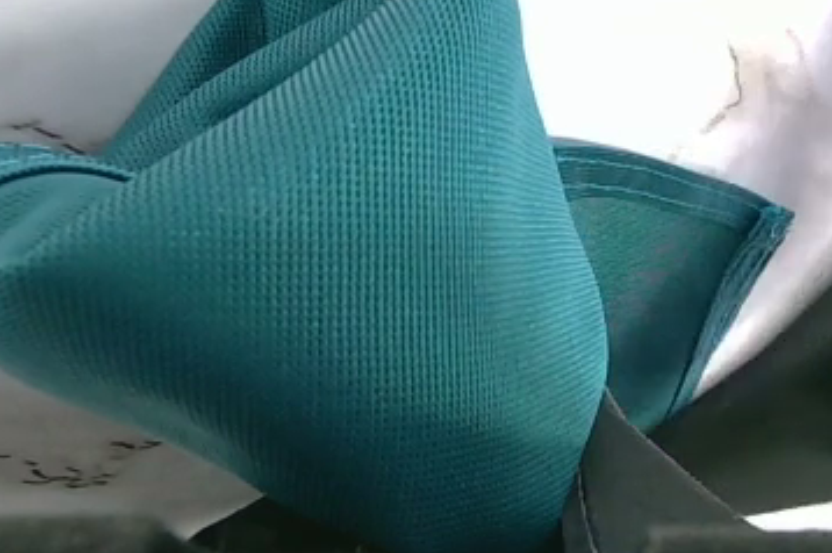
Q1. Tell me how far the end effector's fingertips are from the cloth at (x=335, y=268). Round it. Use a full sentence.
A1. Measured from the fingertips, the cloth is 8cm away.

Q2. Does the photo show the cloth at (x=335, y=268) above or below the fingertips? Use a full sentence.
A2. The cloth at (x=335, y=268) appears above the fingertips in the photo.

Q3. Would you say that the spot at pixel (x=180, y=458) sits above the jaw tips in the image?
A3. No.

